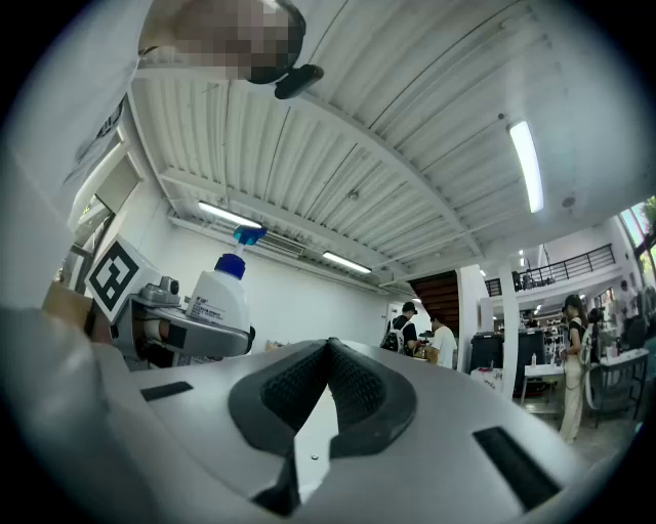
Input: the depth at the spot at pixel <409, 257>?
A. 3.2 metres
B. 1.7 metres
Output: A
Input: I'd like to know the distance between the blue-capped white bottle at pixel <220, 297> and the spot at pixel <209, 150>.
A. 2.5 metres
B. 3.5 metres
C. 5.0 metres
Output: A
Input: Distance of the spot at pixel <205, 185> relative to the spot at pixel <409, 331>?
A. 3.7 metres
B. 2.4 metres
Output: A
Input: What's the depth of the spot at pixel <451, 231> in this frame?
A. 2.1 metres
B. 3.7 metres
Output: A
Input: what depth is the spot at pixel <205, 185> at
A. 1.0 metres
B. 0.5 metres
C. 1.9 metres
D. 0.2 metres
Output: C
Input: What's the distance from my viewpoint to the spot at pixel <413, 286>?
A. 2.5 metres
B. 4.0 metres
Output: B
Input: Is the spot at pixel <350, 199> further away from the camera than the blue-capped white bottle at pixel <220, 297>?
A. No
B. Yes
Output: B
